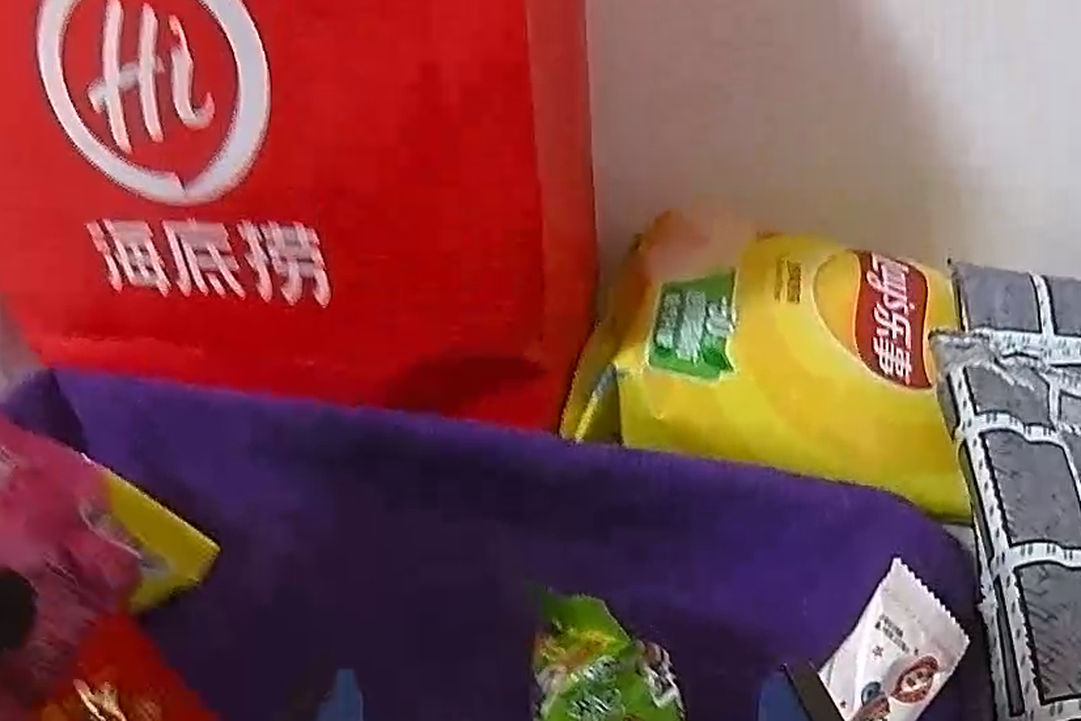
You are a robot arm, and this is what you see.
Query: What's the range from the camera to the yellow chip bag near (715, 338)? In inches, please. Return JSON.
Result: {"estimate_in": 10.2}
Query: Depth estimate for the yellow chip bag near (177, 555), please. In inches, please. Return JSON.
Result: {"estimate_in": 9.7}
